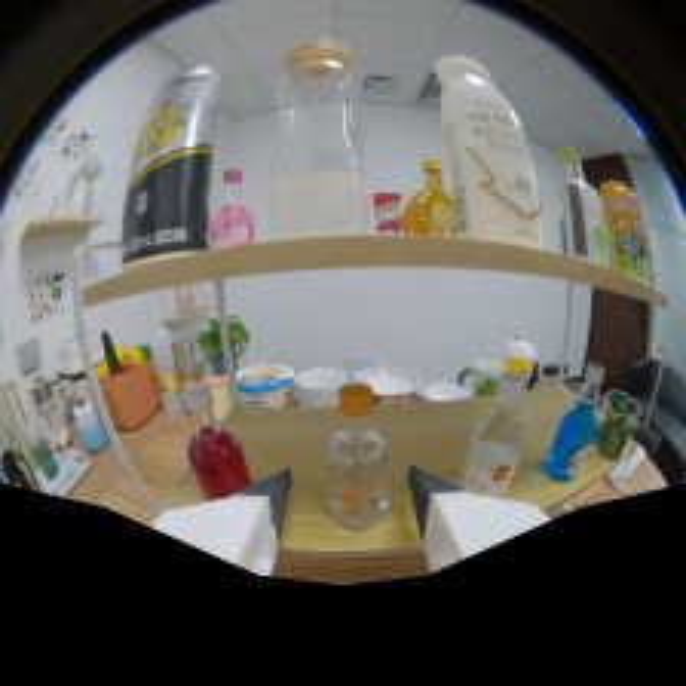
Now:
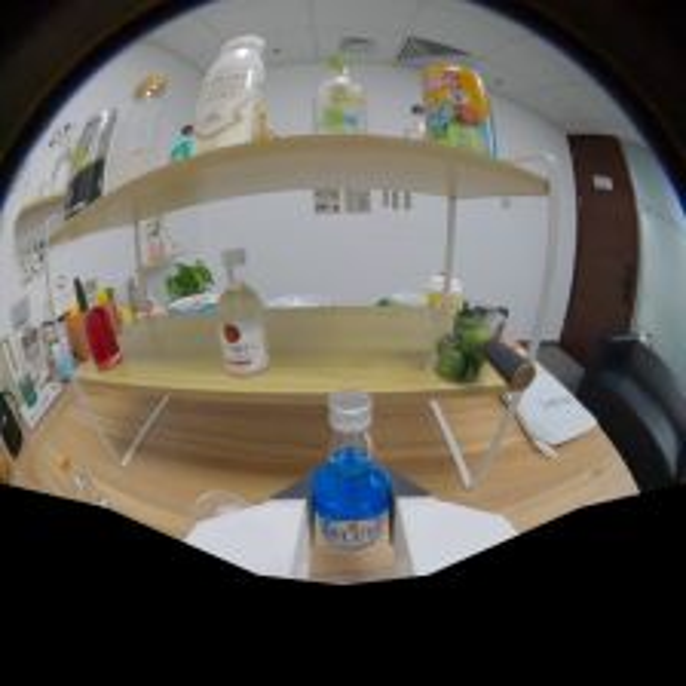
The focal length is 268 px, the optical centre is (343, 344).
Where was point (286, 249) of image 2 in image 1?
[319, 304]
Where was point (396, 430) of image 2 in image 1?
hidden
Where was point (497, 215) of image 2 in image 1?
hidden
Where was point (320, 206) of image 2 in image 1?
hidden
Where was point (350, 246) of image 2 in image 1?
[384, 301]
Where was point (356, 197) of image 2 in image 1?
hidden
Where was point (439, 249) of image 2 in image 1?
[470, 299]
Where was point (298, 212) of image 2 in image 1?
hidden
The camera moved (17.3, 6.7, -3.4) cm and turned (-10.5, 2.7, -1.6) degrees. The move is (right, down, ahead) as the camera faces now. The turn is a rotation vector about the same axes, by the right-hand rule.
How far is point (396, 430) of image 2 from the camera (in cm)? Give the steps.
Match in image 1: hidden, so can't triangulate
Depth by eye ≈ 37.0 cm
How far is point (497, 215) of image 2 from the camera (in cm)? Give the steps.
Match in image 1: hidden, so can't triangulate
Depth by eye ≈ 175.3 cm
